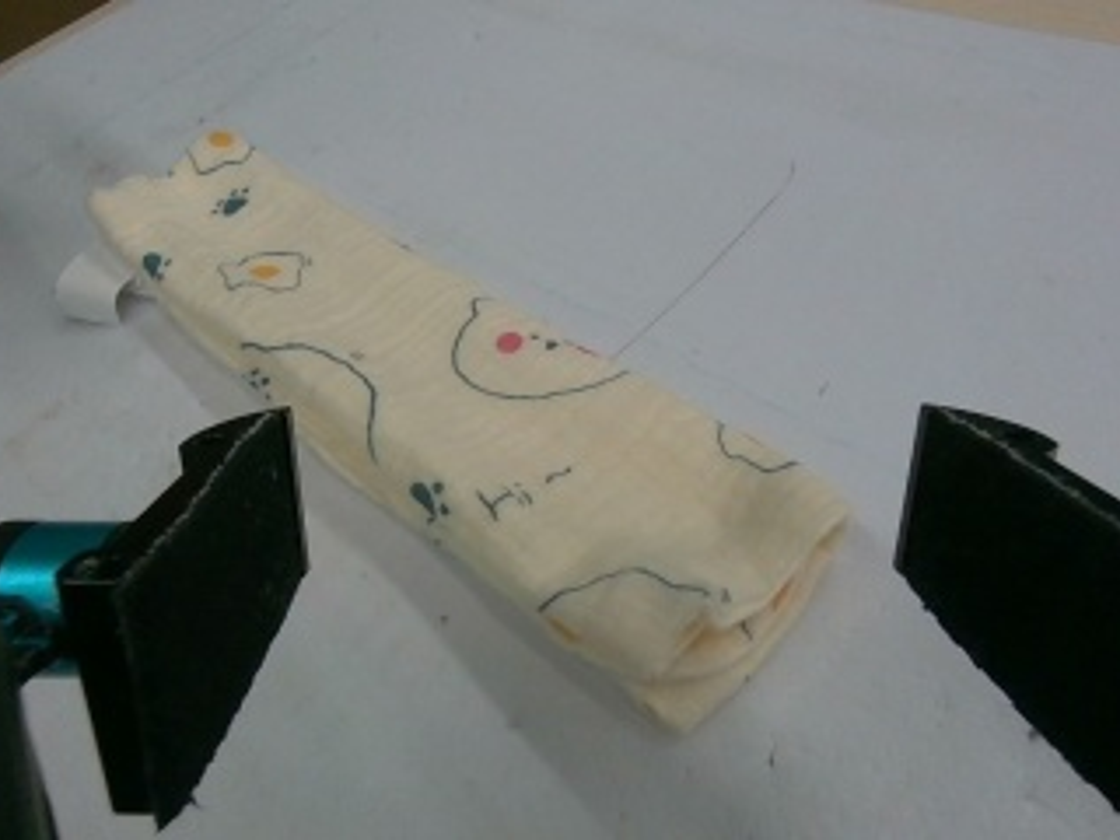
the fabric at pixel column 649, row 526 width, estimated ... 6.7 cm.
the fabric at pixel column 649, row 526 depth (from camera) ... 17.5 cm.
